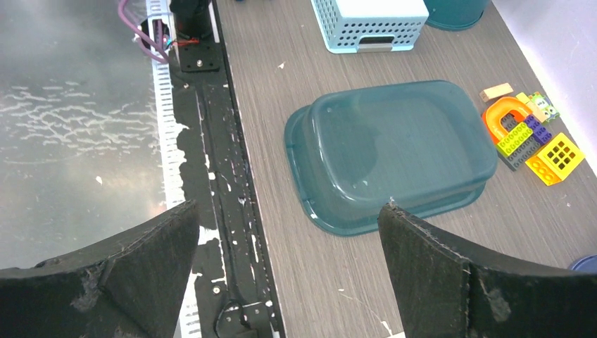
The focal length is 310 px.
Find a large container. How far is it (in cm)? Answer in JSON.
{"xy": [386, 142], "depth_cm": 47.4}
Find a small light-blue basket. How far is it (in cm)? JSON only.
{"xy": [372, 24], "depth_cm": 59.5}
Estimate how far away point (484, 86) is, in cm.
67.1
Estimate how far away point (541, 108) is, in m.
0.650
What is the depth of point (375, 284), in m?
0.474
